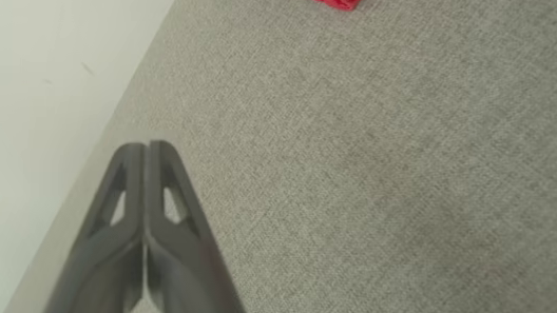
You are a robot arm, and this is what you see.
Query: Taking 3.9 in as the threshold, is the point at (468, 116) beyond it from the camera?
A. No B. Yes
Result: B
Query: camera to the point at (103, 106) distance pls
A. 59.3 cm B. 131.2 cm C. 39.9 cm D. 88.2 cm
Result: A
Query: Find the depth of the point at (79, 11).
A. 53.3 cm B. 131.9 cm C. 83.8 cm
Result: A
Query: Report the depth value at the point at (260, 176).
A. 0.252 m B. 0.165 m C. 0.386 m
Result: A
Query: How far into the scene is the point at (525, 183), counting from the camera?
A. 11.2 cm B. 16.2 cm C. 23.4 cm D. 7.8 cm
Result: B
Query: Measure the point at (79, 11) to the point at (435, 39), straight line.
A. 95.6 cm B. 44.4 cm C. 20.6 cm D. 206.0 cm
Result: B
